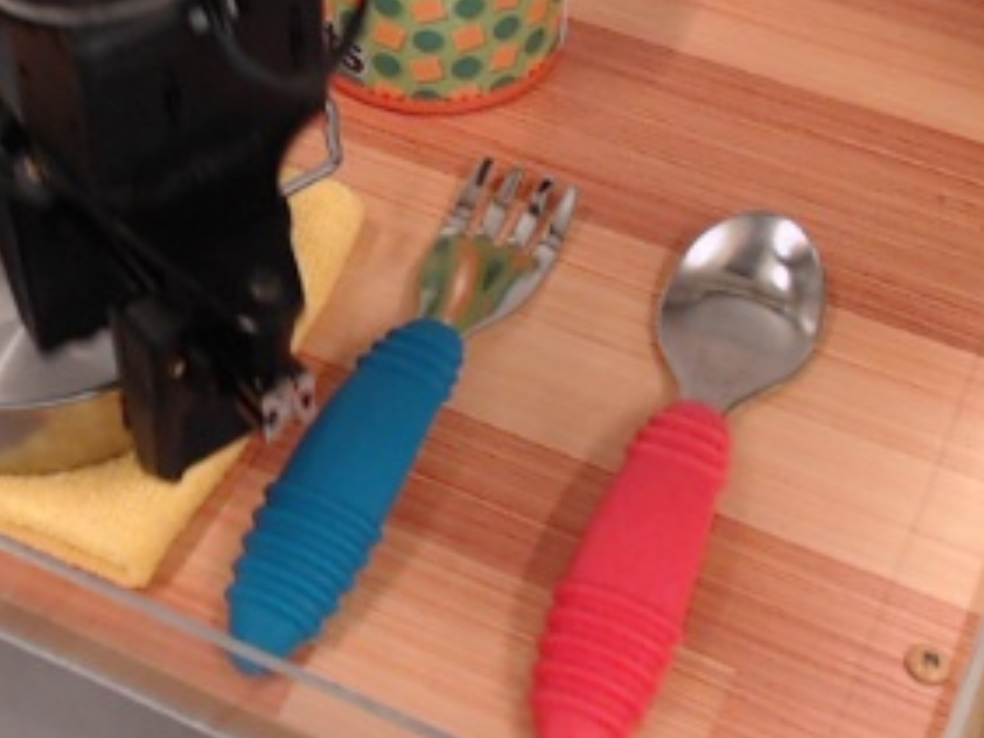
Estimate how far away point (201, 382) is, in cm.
36.0
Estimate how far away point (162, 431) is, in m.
0.37
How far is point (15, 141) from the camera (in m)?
0.39
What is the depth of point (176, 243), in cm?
34.4
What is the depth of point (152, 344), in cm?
35.0
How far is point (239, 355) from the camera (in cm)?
35.0
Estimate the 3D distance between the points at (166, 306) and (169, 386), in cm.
1.4
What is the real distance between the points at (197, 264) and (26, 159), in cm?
5.8
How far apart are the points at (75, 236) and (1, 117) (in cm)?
2.9
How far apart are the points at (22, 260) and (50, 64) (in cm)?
6.9
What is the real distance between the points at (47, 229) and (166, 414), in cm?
5.3
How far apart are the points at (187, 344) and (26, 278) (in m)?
0.06
